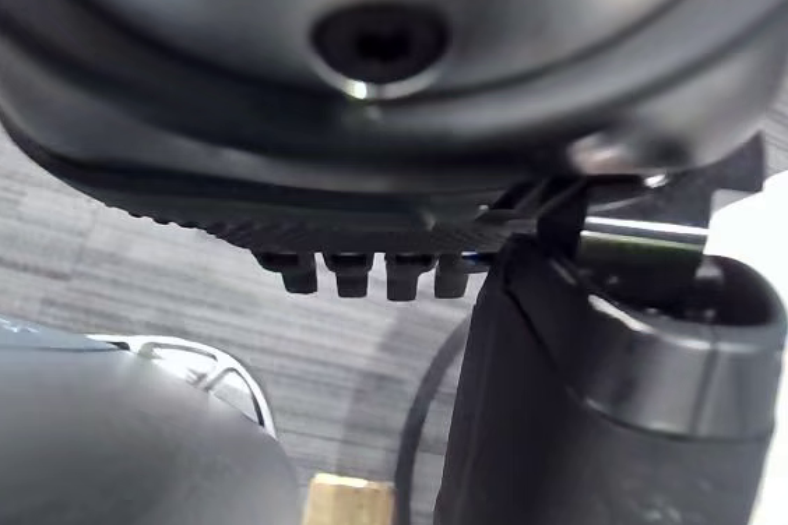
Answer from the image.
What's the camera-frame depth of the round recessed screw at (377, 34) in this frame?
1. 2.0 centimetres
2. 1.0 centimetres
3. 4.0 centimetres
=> 3
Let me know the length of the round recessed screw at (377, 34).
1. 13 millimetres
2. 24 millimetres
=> 1
